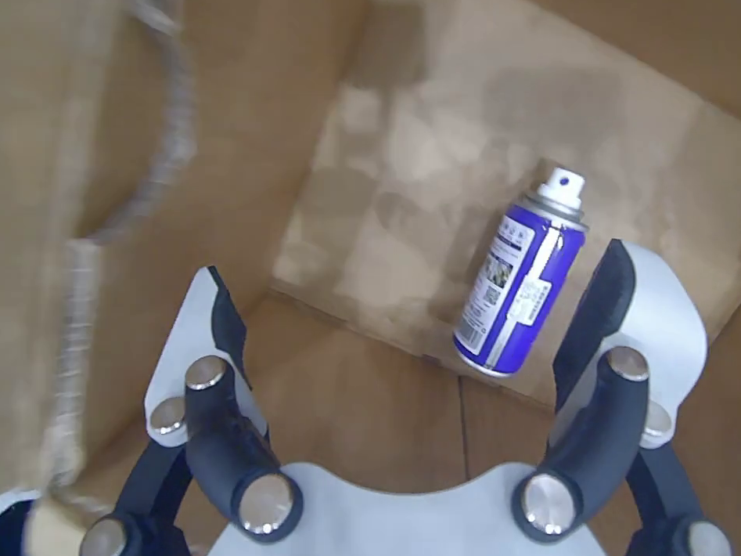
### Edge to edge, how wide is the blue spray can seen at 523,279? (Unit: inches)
~1.7 in

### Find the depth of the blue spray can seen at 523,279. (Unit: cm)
~19.2 cm

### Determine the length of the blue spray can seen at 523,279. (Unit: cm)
~11.7 cm

